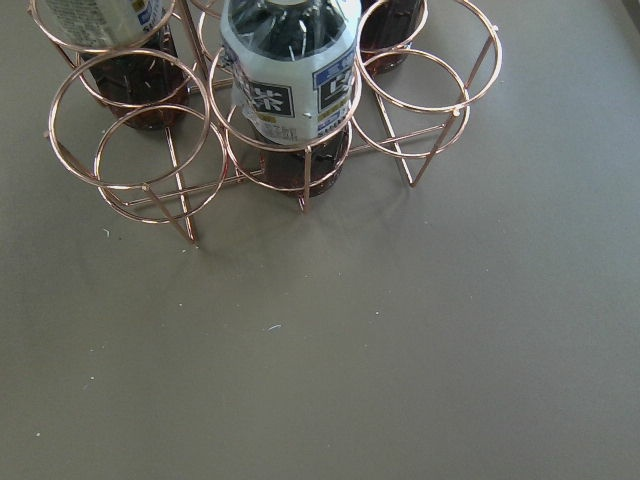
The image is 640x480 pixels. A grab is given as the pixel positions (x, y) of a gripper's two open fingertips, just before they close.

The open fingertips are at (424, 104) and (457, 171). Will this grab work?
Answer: Yes

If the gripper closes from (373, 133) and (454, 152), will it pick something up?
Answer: No

